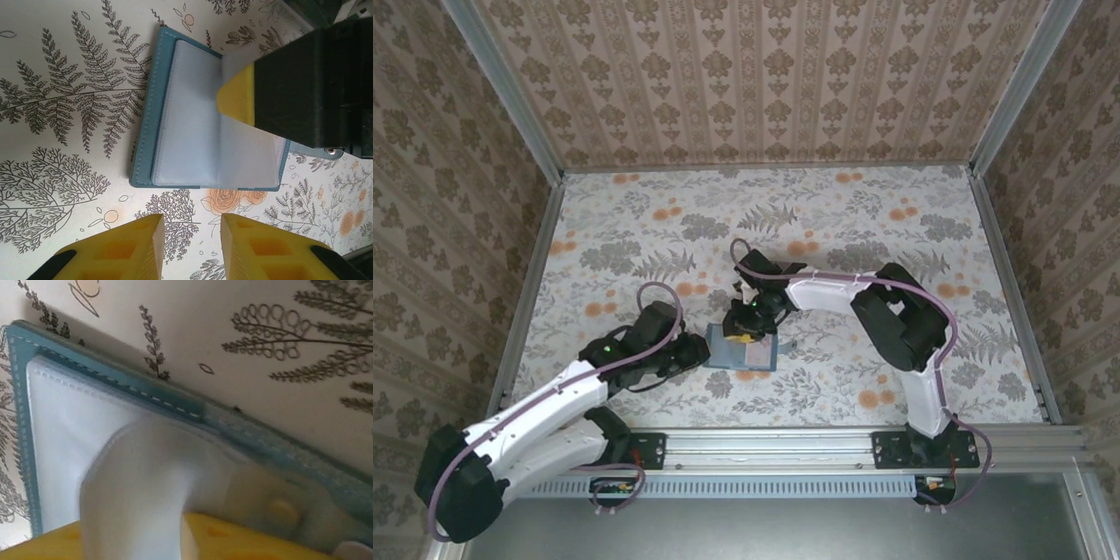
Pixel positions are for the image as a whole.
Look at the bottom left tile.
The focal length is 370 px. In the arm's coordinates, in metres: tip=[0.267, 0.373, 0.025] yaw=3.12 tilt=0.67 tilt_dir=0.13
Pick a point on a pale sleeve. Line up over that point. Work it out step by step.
Pale sleeve: pixel (132, 474)
Going straight down, the gripper lands at: (153, 523)
Gap right in the picture ~ -0.007 m
Gap up in the picture ~ 0.012 m
Picture right, in the arm's axes = (cos(yaw), sin(yaw)) = (cos(3.12), sin(3.12)) = (-1.000, 0.022)
Picture up, in the arm's axes = (-sin(yaw), cos(yaw)) = (-0.022, -1.000)
Move = gap right * picture right + gap up * picture up = -0.007 * (-1.000, 0.022) + 0.012 * (-0.022, -1.000) = (0.007, -0.012) m
Goal = tip + move = (0.267, 0.373) + (0.007, -0.012) = (0.274, 0.361) m
Length of the move = sqrt(0.007**2 + (-0.012)**2) = 0.014 m
Lined up before moving (within 0.02 m)? 0.014 < 0.02, so yes
